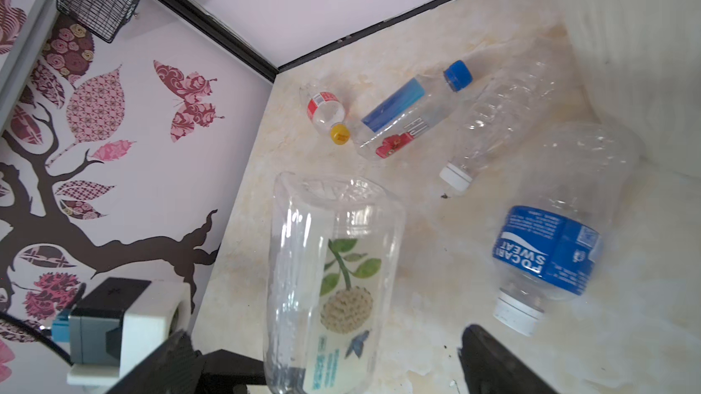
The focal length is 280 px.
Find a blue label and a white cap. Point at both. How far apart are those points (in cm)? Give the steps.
Blue label: at (545, 244), depth ≈ 21.1 cm
White cap: at (515, 313), depth ≈ 22.4 cm
Difference across the image ≈ 5.7 cm
Depth difference = 22.4 − 21.1 = 1.3 cm
Straight-line distance = √(difference across the image² + depth difference²) = √(5.7² + 1.3²) = 5.8 cm
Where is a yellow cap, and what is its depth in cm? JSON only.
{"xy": [339, 133], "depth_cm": 45.8}
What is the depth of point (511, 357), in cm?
7.7
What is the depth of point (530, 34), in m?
0.330
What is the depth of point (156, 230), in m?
0.668
